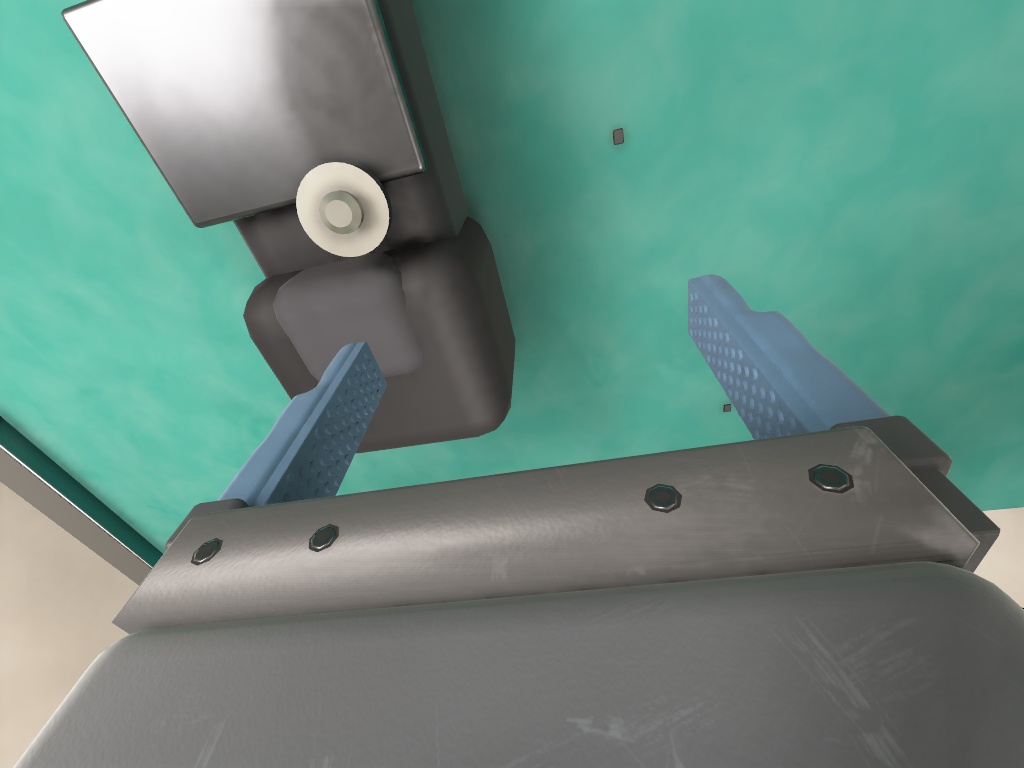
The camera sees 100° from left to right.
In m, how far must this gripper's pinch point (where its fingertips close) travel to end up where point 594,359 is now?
0.20

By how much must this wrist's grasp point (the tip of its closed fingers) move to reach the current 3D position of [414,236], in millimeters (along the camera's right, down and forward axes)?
(-51, -54, 56)

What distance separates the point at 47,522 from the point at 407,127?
185.2 cm

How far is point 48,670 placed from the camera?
49.35 inches

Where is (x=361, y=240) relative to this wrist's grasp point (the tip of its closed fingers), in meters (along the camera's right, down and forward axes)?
(-0.068, -0.044, 0.030)

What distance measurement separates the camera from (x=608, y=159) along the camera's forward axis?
26.3 cm

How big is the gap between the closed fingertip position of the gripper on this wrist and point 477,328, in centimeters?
7.0

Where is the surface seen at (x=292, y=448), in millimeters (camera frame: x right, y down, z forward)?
(-56, 17, 110)

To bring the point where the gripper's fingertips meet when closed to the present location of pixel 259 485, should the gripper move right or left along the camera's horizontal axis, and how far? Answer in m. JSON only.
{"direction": "left", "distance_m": 0.063}

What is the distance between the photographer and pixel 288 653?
2.02 inches

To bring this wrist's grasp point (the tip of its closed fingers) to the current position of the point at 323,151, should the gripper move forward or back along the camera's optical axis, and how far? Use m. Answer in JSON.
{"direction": "forward", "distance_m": 0.026}

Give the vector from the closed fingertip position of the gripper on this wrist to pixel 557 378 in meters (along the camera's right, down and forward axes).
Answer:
(0.034, 0.012, 0.208)

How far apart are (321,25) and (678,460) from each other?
0.625ft

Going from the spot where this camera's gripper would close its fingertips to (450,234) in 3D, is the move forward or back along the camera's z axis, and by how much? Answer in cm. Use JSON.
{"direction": "forward", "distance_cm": 6.8}

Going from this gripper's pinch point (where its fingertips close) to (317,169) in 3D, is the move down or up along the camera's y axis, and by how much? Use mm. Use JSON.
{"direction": "up", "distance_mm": 67}

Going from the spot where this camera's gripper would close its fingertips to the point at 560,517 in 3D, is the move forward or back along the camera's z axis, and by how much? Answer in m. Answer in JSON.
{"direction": "back", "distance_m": 0.093}

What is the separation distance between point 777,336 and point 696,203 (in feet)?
0.69

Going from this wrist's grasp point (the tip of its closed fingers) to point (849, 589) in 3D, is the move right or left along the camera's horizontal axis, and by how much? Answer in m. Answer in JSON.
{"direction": "right", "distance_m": 0.030}

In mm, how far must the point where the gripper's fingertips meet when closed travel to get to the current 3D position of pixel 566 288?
173

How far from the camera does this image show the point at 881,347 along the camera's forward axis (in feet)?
1.08
